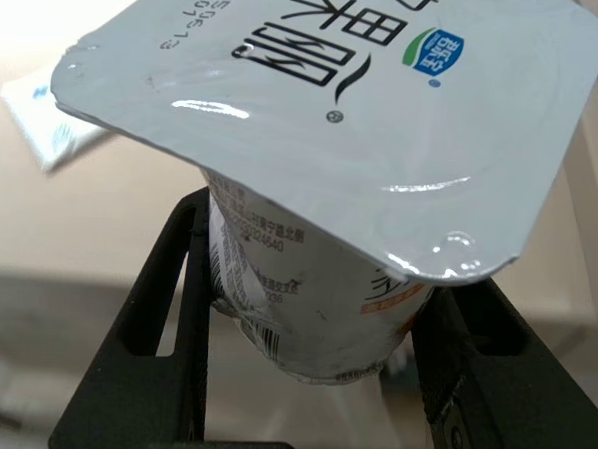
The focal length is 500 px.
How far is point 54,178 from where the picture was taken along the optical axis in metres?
0.318

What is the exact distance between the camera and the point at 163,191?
30.6 cm

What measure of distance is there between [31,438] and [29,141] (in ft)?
3.117

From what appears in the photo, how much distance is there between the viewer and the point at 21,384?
0.741 metres

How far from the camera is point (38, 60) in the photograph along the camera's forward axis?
1.268 ft

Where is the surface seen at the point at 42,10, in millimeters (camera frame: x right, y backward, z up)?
(-225, -425, 188)

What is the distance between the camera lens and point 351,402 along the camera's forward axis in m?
0.638

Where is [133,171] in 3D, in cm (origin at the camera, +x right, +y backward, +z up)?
(-10.7, -31.6, 3.4)

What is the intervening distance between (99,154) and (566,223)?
0.929 feet

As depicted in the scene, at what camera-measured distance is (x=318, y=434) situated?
0.677 m

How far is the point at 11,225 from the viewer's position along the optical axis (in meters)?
0.299

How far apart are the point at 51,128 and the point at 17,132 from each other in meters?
0.031

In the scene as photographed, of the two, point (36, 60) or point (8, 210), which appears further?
point (36, 60)

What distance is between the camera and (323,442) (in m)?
0.685

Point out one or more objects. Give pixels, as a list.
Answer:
- tub (308,291)

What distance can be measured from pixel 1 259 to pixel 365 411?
0.500 metres
